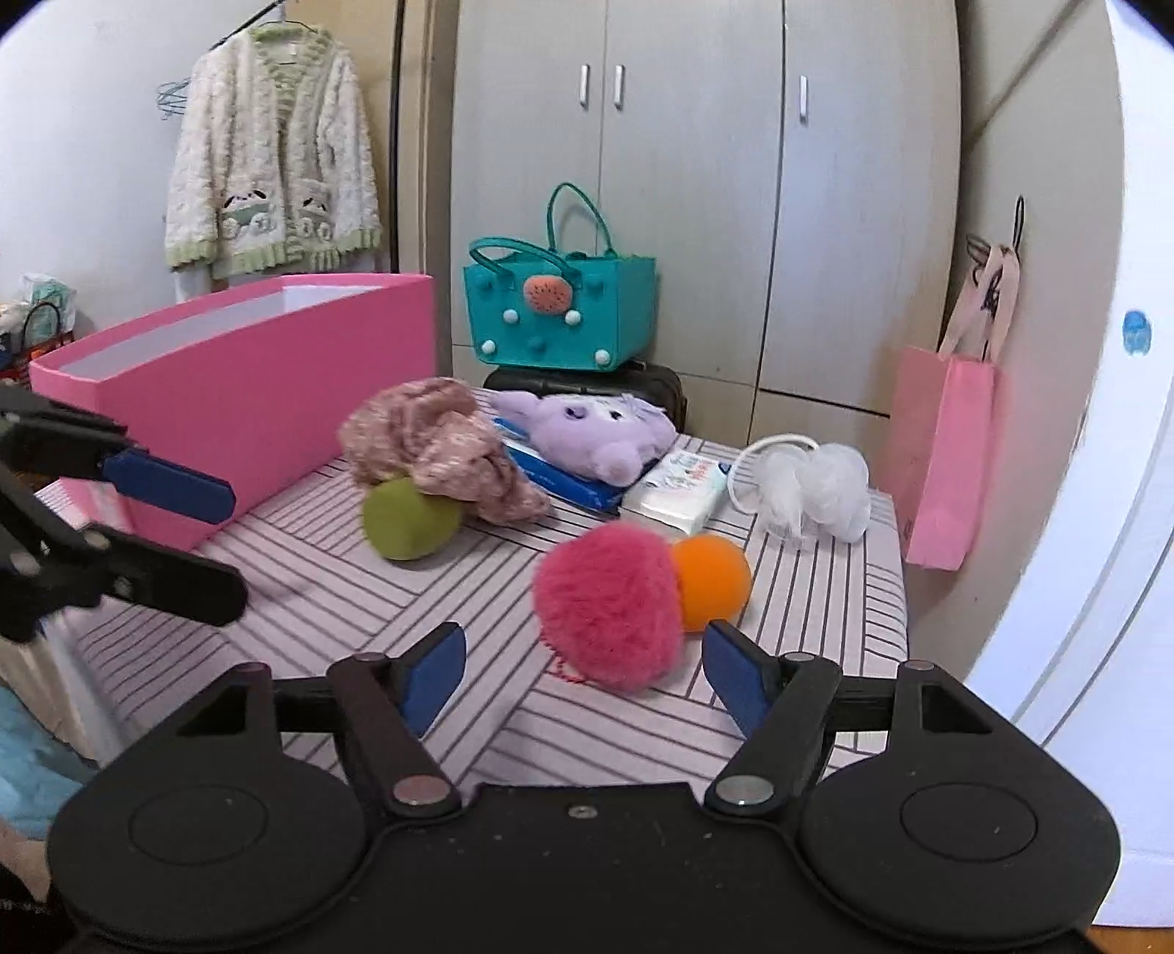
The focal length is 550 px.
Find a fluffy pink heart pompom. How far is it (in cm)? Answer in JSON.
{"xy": [605, 588], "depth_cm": 19.0}
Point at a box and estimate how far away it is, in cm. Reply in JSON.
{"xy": [238, 385], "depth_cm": 26.0}
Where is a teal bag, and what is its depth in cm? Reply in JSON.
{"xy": [540, 306], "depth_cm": 89.0}
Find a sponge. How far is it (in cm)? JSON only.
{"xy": [405, 525], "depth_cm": 24.6}
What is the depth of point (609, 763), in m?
0.172
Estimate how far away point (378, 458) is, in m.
0.248
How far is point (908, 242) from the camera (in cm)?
78.8
